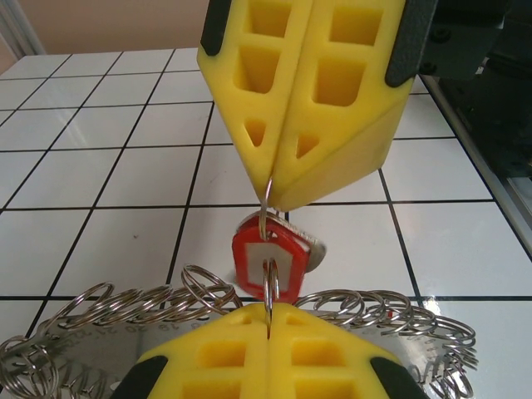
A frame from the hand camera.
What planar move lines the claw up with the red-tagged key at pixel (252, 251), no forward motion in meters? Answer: 0.005 m to the left, then 0.015 m up
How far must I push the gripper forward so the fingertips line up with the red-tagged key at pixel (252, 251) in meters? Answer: Around 0.013 m
